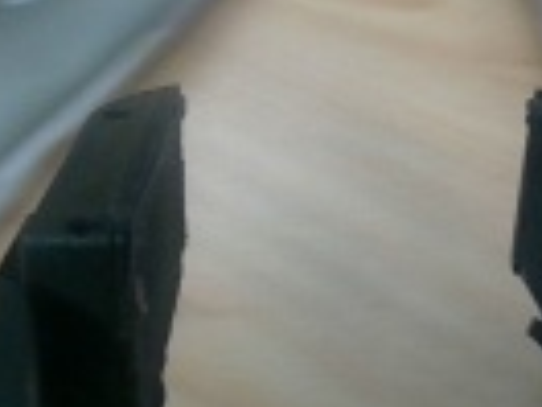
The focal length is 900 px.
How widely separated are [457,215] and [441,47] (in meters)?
0.044

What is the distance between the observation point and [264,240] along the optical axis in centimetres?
19.2

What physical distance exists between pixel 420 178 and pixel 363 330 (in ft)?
0.121

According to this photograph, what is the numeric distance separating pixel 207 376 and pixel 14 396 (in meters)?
0.122

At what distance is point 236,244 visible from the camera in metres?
0.192

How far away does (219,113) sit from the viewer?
0.207m

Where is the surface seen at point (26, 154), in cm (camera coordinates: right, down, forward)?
(-5.1, -1.0, 18.6)

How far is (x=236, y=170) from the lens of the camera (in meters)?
0.200

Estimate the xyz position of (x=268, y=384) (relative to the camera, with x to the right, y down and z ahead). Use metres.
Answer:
(0.000, 0.035, 0.179)

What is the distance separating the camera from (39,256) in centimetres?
7.0

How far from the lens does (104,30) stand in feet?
0.642

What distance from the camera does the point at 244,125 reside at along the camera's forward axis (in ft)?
0.674

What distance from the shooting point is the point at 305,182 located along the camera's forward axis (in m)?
0.198

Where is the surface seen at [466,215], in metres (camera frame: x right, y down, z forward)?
(0.042, 0.002, 0.193)

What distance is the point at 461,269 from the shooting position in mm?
188

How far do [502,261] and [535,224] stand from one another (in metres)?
0.093

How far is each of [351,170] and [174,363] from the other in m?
0.057

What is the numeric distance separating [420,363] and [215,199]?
0.056 meters
